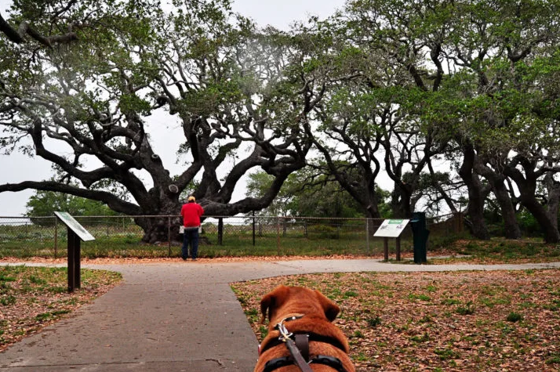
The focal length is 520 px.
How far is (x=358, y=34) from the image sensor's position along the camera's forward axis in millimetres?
23970

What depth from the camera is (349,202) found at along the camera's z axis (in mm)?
39180

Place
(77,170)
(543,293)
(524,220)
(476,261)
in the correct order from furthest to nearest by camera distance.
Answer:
(524,220) > (77,170) > (476,261) > (543,293)

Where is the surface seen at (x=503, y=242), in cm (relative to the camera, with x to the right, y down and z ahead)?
(903, 228, 2135)

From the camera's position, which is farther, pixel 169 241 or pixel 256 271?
pixel 169 241

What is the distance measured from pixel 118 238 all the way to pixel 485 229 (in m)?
18.0

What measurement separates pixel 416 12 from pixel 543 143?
9401 millimetres

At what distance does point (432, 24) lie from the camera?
21.1 m

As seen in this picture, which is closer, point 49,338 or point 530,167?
point 49,338

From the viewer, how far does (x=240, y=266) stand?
13.1m

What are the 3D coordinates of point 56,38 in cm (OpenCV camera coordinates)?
(-366, -241, 846)

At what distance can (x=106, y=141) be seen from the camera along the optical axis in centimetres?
2444

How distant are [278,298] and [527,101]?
1801 cm

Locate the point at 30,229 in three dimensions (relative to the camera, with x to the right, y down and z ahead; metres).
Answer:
(-8.22, 1.42, 16.99)

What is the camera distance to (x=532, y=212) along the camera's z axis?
22.5 metres

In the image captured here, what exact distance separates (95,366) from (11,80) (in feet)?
54.0

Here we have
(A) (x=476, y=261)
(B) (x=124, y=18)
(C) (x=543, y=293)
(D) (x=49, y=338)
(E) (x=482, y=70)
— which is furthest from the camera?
(E) (x=482, y=70)

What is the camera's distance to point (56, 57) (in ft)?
62.8

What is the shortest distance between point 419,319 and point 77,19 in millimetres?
8530

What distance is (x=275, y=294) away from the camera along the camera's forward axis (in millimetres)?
2693

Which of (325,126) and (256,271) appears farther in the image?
(325,126)

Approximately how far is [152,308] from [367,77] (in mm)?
17953

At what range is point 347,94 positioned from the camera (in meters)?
22.4
